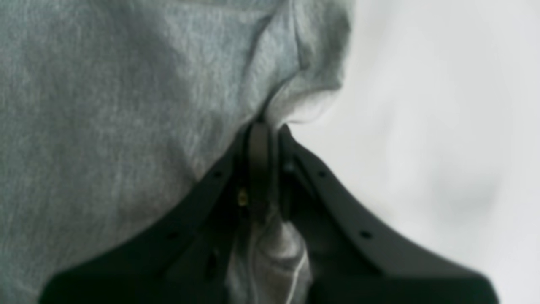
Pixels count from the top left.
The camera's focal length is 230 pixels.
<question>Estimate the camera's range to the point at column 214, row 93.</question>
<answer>In camera coordinates, the point at column 214, row 93 has a depth of 11.5 centimeters.</answer>
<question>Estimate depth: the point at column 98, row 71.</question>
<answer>From where the picture was taken, the point at column 98, row 71 is about 11.3 centimeters away.</answer>
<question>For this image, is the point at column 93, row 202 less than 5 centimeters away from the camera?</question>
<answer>No</answer>
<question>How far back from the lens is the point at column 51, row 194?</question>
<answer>The distance between the lens and the point at column 51, row 194 is 10.9 centimeters.</answer>
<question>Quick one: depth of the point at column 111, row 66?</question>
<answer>From the viewpoint of this photo, the point at column 111, row 66 is 11.4 centimeters away.</answer>
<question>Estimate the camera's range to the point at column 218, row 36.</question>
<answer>The point at column 218, row 36 appears at a camera distance of 11.6 centimeters.</answer>
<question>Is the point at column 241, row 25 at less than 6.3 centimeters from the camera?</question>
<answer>No</answer>
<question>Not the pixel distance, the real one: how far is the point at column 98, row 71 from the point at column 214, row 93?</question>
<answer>Going straight from the point at column 98, row 71 to the point at column 214, row 93 covers 5.8 centimeters.</answer>
